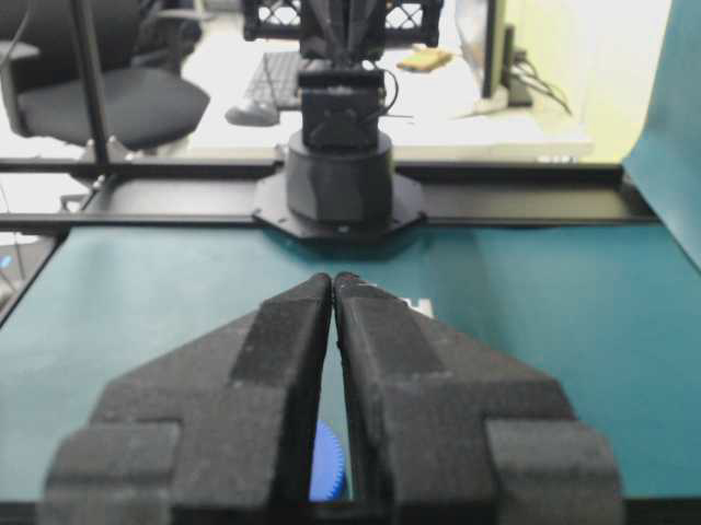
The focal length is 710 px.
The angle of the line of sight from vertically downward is 60°.
